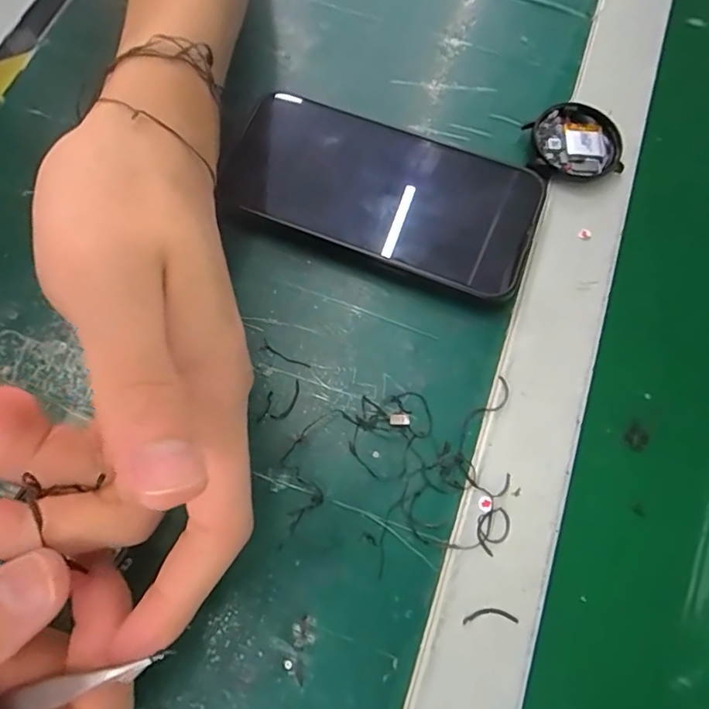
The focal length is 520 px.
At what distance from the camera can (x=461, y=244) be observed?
0.770 ft

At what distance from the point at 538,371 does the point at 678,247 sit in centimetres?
33.2

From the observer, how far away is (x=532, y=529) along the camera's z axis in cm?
20.8

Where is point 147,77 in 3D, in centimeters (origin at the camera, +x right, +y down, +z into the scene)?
(-6.4, -8.5, 16.0)

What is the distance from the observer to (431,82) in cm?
28.7

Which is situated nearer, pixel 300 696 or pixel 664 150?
pixel 300 696

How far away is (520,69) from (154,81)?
217 mm

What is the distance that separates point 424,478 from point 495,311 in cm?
8.2

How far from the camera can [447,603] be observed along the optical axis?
7.83 inches

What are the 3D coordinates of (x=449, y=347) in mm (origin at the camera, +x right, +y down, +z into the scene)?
(42, -3, 233)

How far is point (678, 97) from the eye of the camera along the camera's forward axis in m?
0.38

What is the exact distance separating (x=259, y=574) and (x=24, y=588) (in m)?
0.09

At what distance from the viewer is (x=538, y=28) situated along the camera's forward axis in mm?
301

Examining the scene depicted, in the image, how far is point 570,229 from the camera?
256 millimetres

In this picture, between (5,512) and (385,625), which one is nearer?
(5,512)

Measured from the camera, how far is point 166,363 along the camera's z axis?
0.12 m

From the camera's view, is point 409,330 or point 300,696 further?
point 409,330

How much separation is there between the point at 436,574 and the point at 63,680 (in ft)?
0.42

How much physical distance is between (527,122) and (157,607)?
0.27 meters

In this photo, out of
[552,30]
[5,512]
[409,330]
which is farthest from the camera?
[552,30]

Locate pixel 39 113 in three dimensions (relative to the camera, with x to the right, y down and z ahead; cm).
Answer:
(-16.3, -12.5, 26.9)

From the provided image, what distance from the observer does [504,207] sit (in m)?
0.24

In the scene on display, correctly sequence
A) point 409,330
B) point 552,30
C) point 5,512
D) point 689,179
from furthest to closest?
point 689,179
point 552,30
point 409,330
point 5,512
